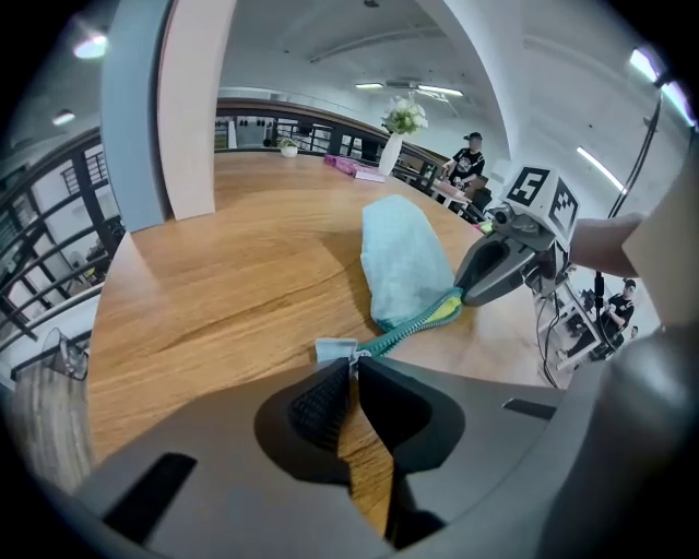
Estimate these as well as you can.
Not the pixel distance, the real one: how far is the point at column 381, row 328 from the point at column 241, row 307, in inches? approx 4.6 in
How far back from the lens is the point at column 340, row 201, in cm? The depth is 31.8 cm.
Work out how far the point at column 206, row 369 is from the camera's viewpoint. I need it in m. About 0.079 m from the camera.
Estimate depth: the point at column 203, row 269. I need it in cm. About 12.6 cm.
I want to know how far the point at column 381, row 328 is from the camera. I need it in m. 0.138 m, roughly.
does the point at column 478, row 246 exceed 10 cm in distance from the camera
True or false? True
